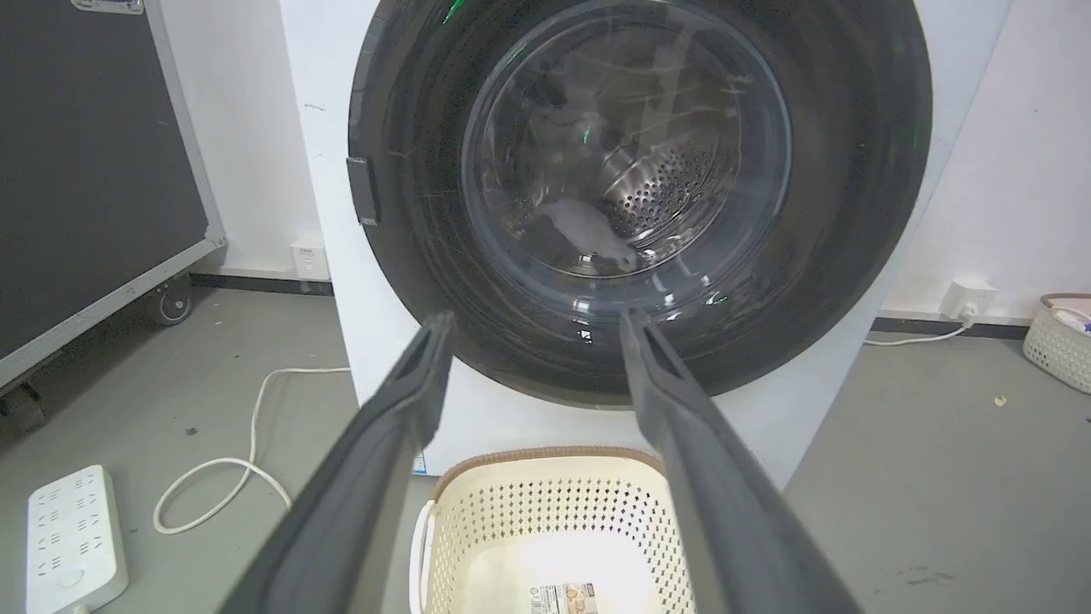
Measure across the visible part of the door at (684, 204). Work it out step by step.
True span ≈ 47.0 cm
Edge pixels: (373, 204), (913, 204)
Span in pixels = 913 − 373 = 540 px
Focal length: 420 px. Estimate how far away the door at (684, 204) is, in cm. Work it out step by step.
Distance from the camera = focal length × true span ÷ span in pixels = 420 × 47.0 ÷ 540 = 36.6 cm
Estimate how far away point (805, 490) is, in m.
0.66
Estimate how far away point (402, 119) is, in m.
0.36
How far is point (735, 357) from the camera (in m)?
0.42
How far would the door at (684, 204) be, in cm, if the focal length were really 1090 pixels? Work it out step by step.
Distance from the camera = focal length × true span ÷ span in pixels = 1090 × 47.0 ÷ 540 = 94.9 cm
